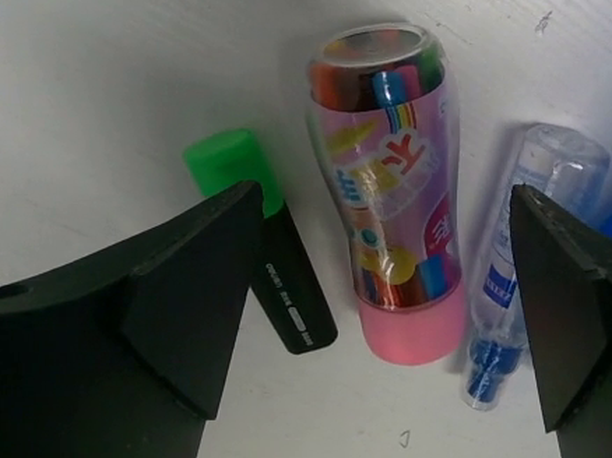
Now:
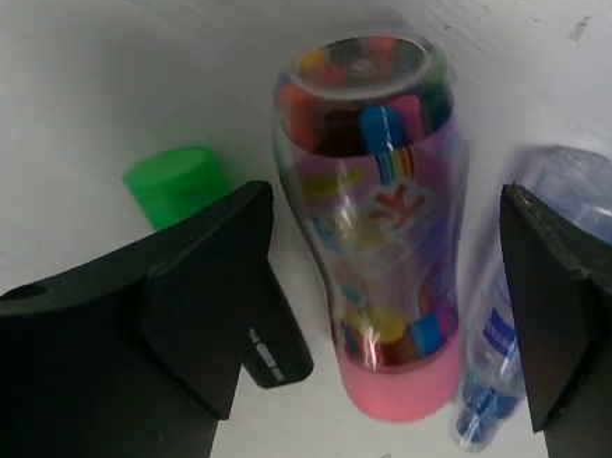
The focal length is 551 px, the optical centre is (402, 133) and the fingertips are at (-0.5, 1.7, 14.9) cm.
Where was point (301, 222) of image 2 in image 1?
[326, 176]
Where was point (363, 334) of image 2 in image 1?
[380, 276]
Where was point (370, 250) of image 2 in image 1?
[383, 193]
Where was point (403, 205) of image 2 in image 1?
[408, 153]
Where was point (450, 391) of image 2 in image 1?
[457, 338]
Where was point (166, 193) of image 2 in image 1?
[214, 166]
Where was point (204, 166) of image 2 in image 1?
[246, 143]
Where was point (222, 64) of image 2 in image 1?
[260, 59]
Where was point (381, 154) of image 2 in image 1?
[390, 108]
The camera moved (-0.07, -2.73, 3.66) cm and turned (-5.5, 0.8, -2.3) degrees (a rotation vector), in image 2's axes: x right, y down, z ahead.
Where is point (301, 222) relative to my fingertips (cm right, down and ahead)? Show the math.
In image 1: (326, 176)
Lens distortion: small
Without the rotation = (326, 176) rotated by (5.5, -0.8, 2.3) degrees = (318, 120)
Parallax in y = 120 − 222 = -102 px
Pixels from centre = 120 − 133 = -13 px
Depth = (focal length × move down − pixels from centre × move ahead) / parallax = (551 × (-2.73) − (-13) × 3.66) / (-102) = (-1504.23 − (-47.58)) / (-102) = -1456.65 / (-102) = 14.3 cm
Right of the camera = (x − centre x) × depth / focal length = (301 − 402) × 14.3 / 551 = -2.6 cm
Down from the camera = (y − centre y) × depth / focal length = (222 − 133) × 14.3 / 551 = 2.3 cm
From the fingertips = (right, down, depth) − fingertips = (-2.6, 2.3, 14.3) − (-0.5, 1.7, 14.9) = (-2.1, 0.6, -0.6) cm
Is that point where the fingertips would close? maybe
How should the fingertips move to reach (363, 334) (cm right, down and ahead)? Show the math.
In image 1: (380, 276)
Lens distortion: small
Without the rotation = (380, 276) rotated by (5.5, -0.8, 2.3) degrees = (368, 220)
Parallax in y = 220 − 334 = -114 px
Pixels from centre = 220 − 133 = 87 px
Depth = (focal length × move down − pixels from centre × move ahead) / parallax = (551 × (-2.73) − 87 × 3.66) / (-114) = (-1504.23 − 318.42) / (-114) = -1822.65 / (-114) = 16.0 cm
Right of the camera = (x − centre x) × depth / focal length = (363 − 402) × 16.0 / 551 = -1.1 cm
Down from the camera = (y − centre y) × depth / focal length = (334 − 133) × 16.0 / 551 = 5.8 cm
From the fingertips = (right, down, depth) − fingertips = (-1.1, 5.8, 16.0) − (-0.5, 1.7, 14.9) = (-0.6, 4.1, 1.1) cm
Is that point where the fingertips would close? no
